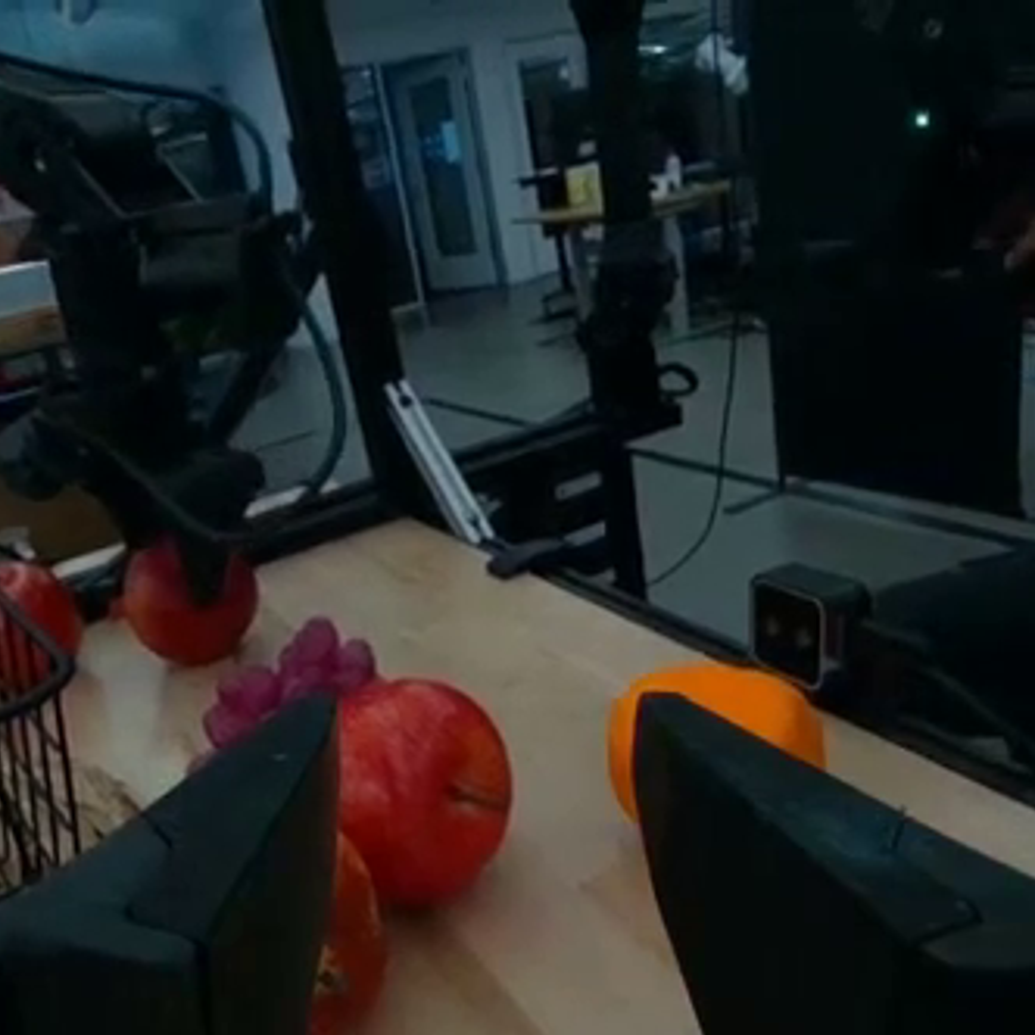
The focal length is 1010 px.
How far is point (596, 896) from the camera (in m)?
0.379
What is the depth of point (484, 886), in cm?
39.0
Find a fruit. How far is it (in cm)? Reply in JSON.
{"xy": [428, 784], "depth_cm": 35.8}
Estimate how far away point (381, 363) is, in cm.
79.8
